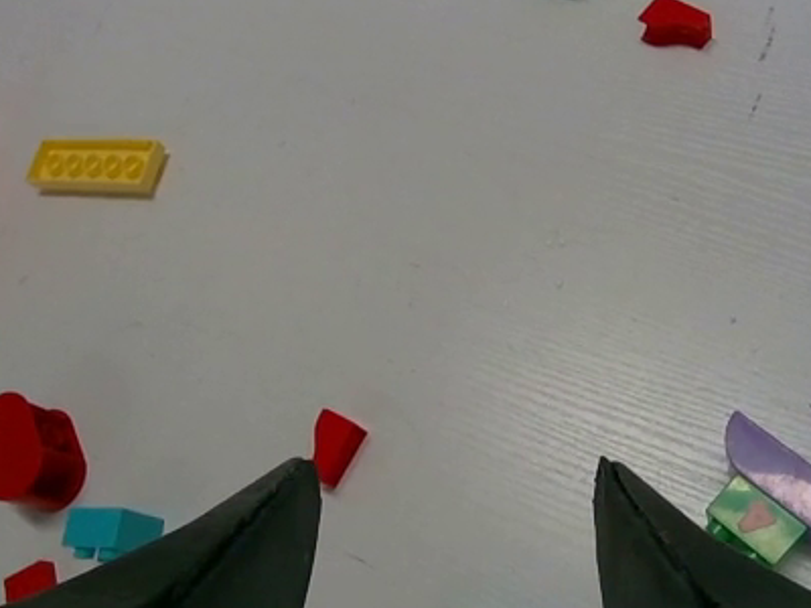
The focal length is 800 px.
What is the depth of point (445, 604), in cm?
34.6
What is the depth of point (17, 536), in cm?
42.7
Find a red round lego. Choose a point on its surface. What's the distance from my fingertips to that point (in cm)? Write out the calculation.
Where the fingertips would meet: pixel (455, 479), depth ≈ 14.9 cm
Red round lego: pixel (27, 450), depth ≈ 40.4 cm
Ahead = object depth − fingertip depth = 40.4 − 14.9 = 25.5 cm
Right of the fingertips ≈ -23.1 cm
Down from the fingertips ≈ 1.4 cm
Distance = √(ahead² + right² + down²) = √(25.5² + (-23.1)² + 1.4²) = 34.4 cm
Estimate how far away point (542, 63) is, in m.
0.431
